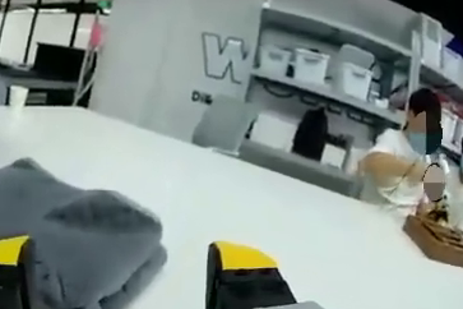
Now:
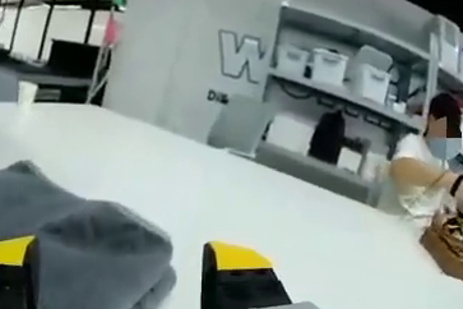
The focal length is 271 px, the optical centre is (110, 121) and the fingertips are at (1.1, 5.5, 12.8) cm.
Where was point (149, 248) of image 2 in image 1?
[141, 228]
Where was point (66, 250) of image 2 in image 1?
[69, 231]
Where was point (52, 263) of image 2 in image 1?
[57, 241]
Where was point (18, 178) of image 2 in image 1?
[21, 173]
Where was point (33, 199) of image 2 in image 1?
[36, 191]
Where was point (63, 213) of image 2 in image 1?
[64, 202]
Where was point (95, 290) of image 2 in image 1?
[96, 261]
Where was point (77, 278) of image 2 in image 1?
[80, 252]
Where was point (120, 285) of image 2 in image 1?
[118, 258]
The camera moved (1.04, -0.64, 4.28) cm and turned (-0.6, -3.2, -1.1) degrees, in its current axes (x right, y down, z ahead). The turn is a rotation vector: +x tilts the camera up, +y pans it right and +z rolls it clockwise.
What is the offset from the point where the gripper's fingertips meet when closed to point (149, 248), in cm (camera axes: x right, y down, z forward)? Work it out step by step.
In image 1: (141, 228)
Lens distortion: too large to triangulate
Depth by eye ~ 24.5 cm
Right of the camera ~ 3.9 cm
Down from the camera ~ 12.5 cm
Offset = (right, down, depth) - fingertips = (3.9, 12.5, 24.5) - (1.1, 5.5, 12.8) = (2.8, 7.0, 11.7) cm
Is that point where the fingertips would close? no
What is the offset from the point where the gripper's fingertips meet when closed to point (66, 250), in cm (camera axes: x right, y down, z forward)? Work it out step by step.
In image 1: (69, 231)
Lens distortion: too large to triangulate
Depth by eye ~ 22.6 cm
Right of the camera ~ -4.0 cm
Down from the camera ~ 11.8 cm
Offset = (right, down, depth) - fingertips = (-4.0, 11.8, 22.6) - (1.1, 5.5, 12.8) = (-5.1, 6.3, 9.8) cm
Is that point where the fingertips would close? no
